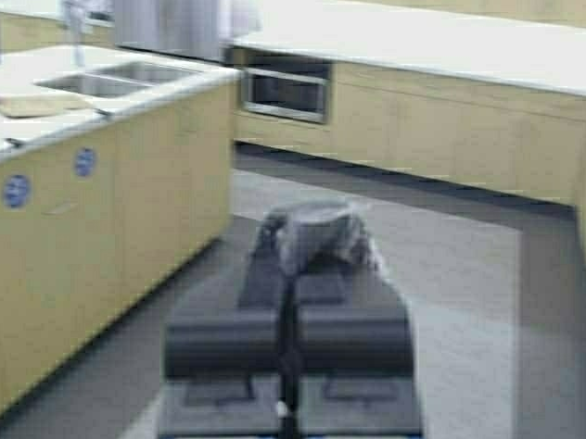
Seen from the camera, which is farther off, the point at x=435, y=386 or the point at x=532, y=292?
the point at x=532, y=292
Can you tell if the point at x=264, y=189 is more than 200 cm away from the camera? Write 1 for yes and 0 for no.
1
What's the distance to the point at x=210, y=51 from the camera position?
~346 cm
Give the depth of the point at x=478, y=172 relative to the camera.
~332 cm
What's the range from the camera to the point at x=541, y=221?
~319 cm
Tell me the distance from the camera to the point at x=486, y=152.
~326 cm
